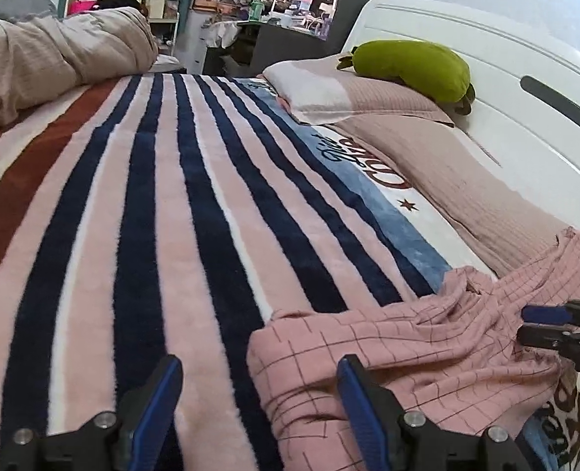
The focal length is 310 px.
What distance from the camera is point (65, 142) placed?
0.346 meters

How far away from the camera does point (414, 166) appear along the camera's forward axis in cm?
53.7

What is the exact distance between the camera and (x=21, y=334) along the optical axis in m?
0.123

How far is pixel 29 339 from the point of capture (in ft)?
0.407

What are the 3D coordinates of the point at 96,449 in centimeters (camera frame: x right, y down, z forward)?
(-4.7, 5.1, 4.9)

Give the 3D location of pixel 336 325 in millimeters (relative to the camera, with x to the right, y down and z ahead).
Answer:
(23, 43, 141)

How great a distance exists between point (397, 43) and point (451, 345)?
89.9 centimetres

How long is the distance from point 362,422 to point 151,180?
0.318 metres

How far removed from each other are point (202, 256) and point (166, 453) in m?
0.153

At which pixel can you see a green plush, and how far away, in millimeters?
(411, 66), 718 millimeters

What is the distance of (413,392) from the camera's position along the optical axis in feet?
0.433

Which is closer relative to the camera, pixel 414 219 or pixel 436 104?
pixel 414 219

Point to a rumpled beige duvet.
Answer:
[15,66]

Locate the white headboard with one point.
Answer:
(535, 110)

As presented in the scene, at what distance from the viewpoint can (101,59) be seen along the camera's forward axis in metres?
0.606

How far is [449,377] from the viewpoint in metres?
0.143

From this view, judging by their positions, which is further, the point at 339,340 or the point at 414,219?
the point at 414,219

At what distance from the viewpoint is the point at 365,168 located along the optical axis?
0.546 meters

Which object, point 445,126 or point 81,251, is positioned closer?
point 81,251

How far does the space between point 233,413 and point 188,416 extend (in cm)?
2.4

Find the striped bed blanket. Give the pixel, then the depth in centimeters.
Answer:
(144,244), 22.5 centimeters
